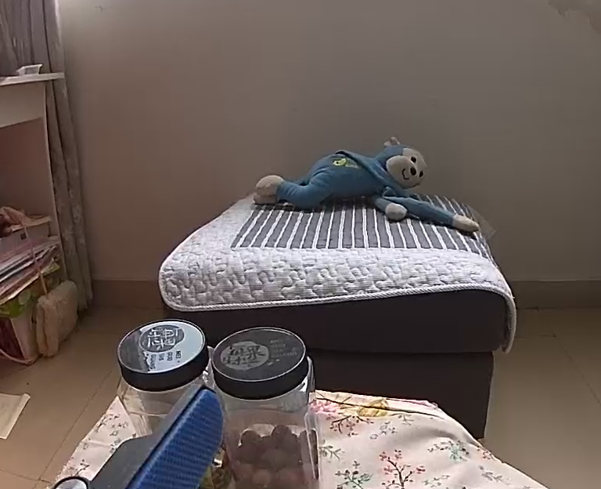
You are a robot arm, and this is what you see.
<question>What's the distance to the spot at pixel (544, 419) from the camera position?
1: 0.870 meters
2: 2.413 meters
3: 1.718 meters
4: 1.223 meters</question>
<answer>1</answer>
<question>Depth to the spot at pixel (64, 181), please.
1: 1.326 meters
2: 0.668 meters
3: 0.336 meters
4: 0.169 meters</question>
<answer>1</answer>
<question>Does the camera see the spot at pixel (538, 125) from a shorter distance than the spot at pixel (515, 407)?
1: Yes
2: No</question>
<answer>2</answer>
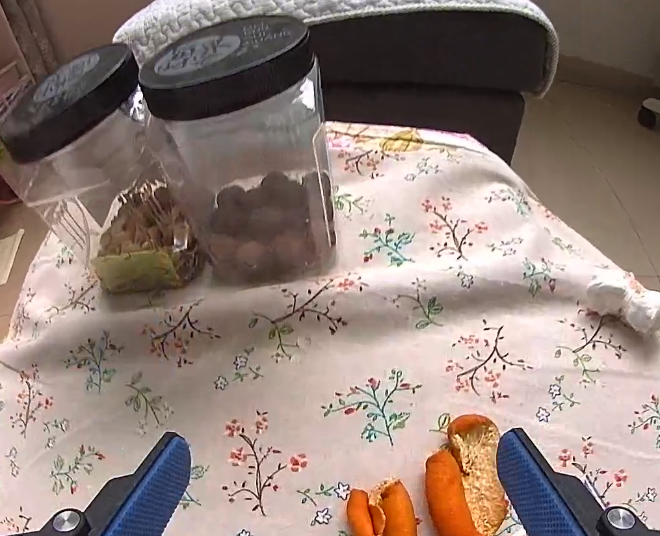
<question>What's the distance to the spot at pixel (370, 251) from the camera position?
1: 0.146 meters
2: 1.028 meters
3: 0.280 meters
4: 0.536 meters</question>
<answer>3</answer>
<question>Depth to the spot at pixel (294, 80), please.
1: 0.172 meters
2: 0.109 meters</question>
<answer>1</answer>
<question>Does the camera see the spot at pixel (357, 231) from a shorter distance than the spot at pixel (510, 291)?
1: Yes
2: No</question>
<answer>2</answer>
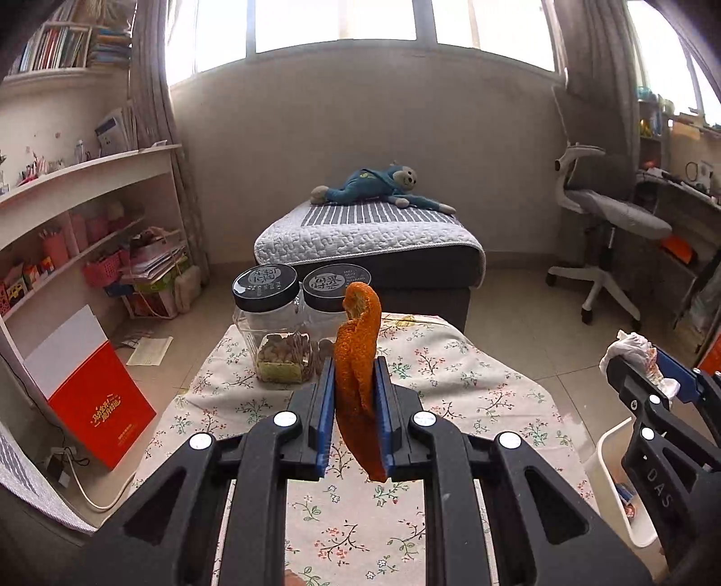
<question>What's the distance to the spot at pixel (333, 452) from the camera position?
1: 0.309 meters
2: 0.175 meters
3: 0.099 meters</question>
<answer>1</answer>
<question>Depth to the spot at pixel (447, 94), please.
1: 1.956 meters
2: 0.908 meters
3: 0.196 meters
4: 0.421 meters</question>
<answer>2</answer>
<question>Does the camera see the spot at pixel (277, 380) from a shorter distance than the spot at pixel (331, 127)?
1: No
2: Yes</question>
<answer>2</answer>
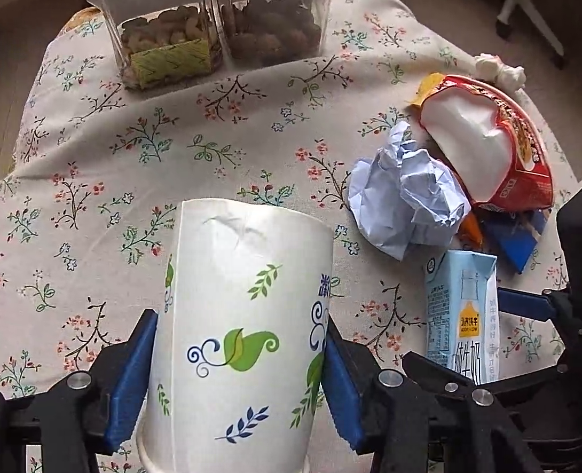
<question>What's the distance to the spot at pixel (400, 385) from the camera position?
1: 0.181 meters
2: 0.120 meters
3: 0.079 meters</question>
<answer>3</answer>
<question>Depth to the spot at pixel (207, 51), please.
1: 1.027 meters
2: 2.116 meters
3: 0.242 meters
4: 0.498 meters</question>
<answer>3</answer>
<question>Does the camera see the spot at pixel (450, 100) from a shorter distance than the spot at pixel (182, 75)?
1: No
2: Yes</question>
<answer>2</answer>
